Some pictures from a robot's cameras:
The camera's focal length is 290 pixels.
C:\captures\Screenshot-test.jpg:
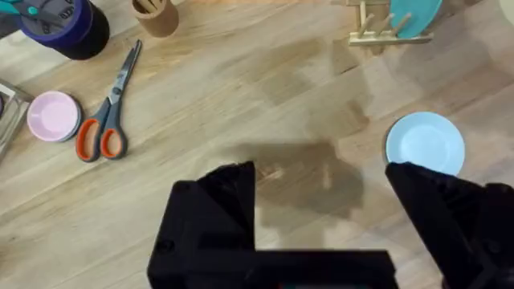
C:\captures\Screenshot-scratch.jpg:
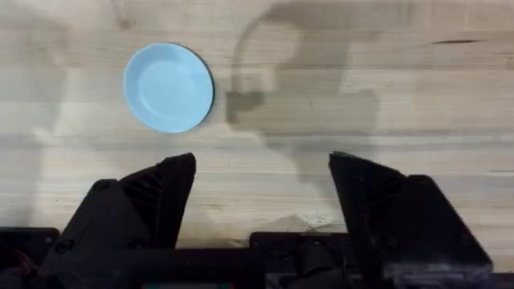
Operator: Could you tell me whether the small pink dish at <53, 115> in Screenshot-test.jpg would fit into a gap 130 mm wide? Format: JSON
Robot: {"result": true}
